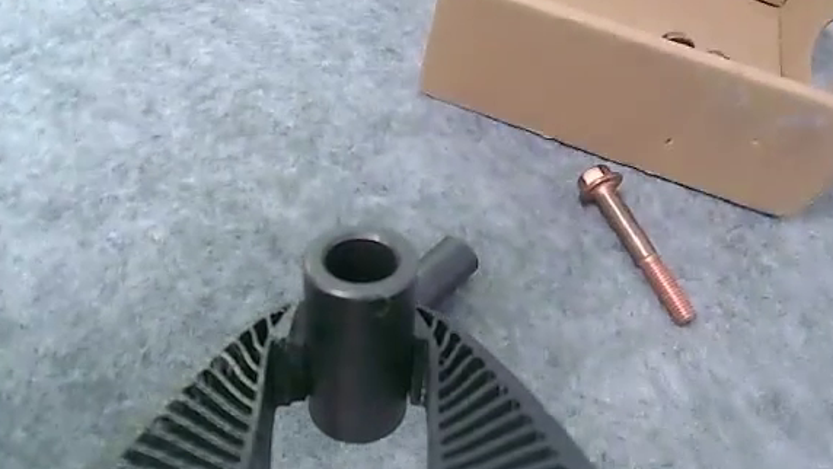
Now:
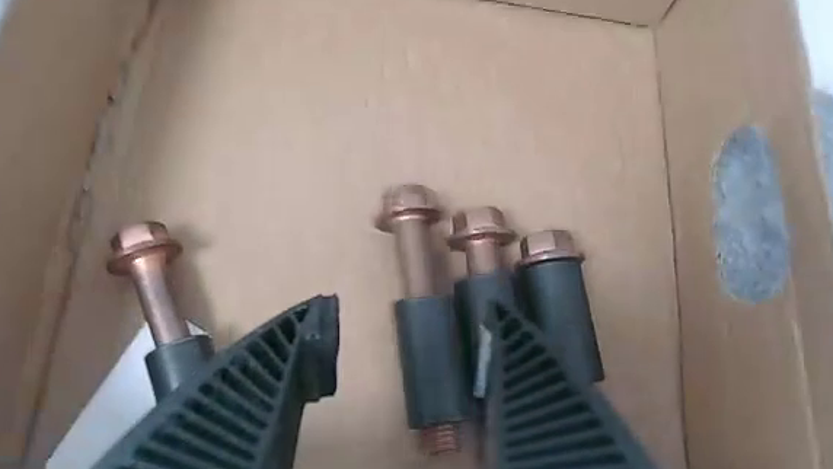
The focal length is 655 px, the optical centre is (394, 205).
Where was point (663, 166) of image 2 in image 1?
[779, 67]
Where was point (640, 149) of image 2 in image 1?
[765, 57]
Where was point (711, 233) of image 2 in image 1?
[807, 77]
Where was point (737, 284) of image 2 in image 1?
[820, 87]
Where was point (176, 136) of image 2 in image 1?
out of view
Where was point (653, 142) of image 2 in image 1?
[774, 56]
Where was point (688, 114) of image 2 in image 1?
[798, 35]
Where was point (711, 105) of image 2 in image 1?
[812, 23]
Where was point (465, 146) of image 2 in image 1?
[663, 29]
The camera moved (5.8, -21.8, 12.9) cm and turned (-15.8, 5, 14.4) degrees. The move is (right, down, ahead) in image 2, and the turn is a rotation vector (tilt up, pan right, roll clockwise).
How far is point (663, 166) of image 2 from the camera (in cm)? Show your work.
In image 1: (779, 67)
Lens distortion: small
Without the rotation = (779, 67) rotated by (15.8, -5, -14.4) degrees = (675, -222)
Shift in y = -222 - 166 = -388 px
Pixels from centre = -222 - 205 = -427 px
Depth = (focal length × move down - pixels from centre × move ahead) / shift = (655 × (-21.8) - (-427) × 12.9) / (-388) = (-14279 - (-5508.3)) / (-388) = -8770.7 / (-388) = 22.6 cm
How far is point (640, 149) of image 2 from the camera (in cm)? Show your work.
In image 1: (765, 57)
Lens distortion: small
Without the rotation = (765, 57) rotated by (15.8, -5, -14.4) degrees = (659, -230)
Shift in y = -230 - 149 = -379 px
Pixels from centre = -230 - 205 = -435 px
Depth = (focal length × move down - pixels from centre × move ahead) / shift = (655 × (-21.8) - (-435) × 12.9) / (-379) = (-14279 - (-5611.5)) / (-379) = -8667.5 / (-379) = 22.9 cm
